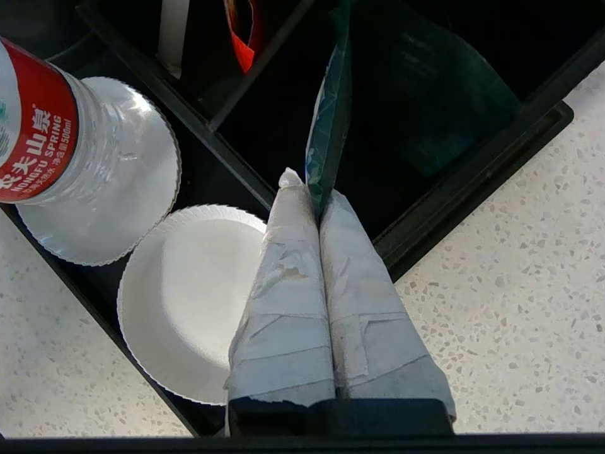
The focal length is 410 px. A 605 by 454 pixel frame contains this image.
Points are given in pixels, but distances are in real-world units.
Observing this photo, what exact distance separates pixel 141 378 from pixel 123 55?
0.18m

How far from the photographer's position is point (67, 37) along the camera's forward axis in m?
0.21

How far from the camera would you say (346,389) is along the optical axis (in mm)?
71

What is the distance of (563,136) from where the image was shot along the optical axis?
0.21 meters

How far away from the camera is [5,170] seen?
0.445ft

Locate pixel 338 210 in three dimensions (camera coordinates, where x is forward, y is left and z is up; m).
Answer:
(0.106, -0.009, 0.004)

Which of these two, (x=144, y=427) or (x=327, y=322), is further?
(x=144, y=427)

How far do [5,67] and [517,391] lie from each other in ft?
0.87

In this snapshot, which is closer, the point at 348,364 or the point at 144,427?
the point at 348,364

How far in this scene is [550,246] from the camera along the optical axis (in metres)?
0.21

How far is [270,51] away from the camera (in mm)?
148

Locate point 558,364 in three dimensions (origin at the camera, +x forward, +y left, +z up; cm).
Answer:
(21.2, -13.1, -7.0)

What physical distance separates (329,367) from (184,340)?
0.17 meters

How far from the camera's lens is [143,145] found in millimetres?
209

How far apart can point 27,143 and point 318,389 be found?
13.4cm

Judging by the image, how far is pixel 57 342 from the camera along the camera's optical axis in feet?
0.78

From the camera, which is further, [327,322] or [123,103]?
[123,103]
